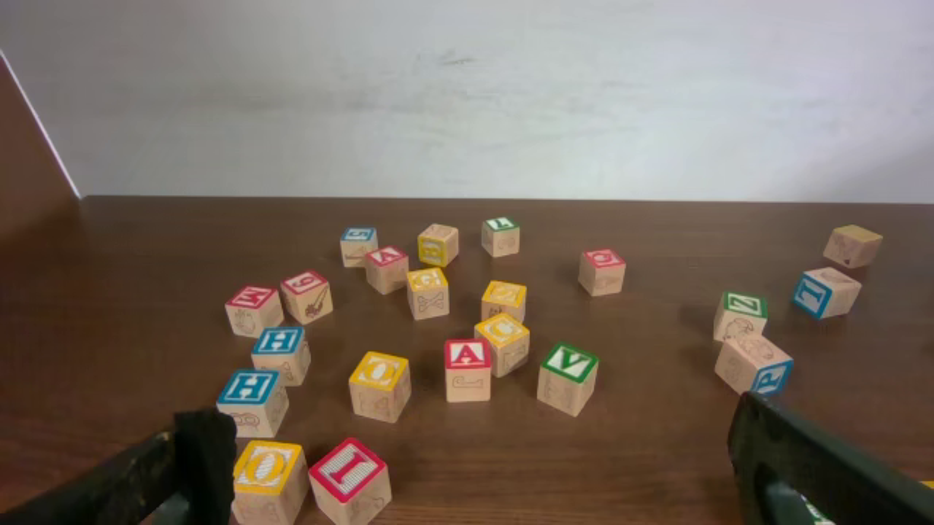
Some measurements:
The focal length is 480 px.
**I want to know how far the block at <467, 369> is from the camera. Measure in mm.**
It's about 309 mm away.

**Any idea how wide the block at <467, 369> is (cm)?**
I'd estimate 2.9 cm.

